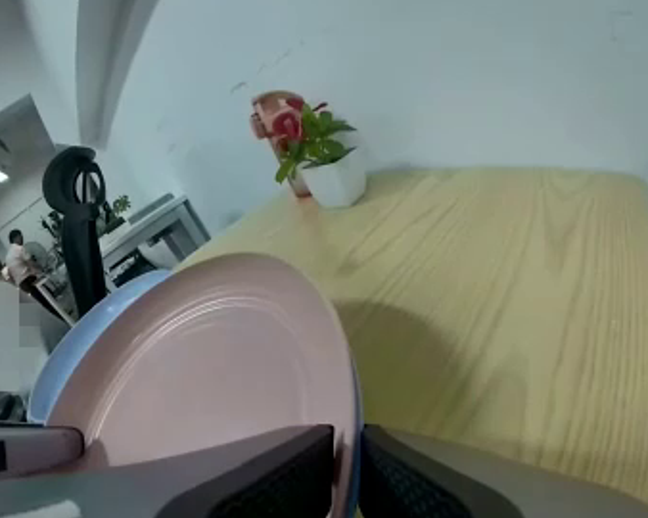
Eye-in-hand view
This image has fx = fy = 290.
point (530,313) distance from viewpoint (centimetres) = 15.6
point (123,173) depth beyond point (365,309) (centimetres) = 184.4
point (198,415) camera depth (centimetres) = 15.6
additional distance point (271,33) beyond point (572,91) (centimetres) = 23.3
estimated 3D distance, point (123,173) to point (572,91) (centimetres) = 266.2
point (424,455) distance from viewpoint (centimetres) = 7.4
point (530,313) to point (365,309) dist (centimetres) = 11.9
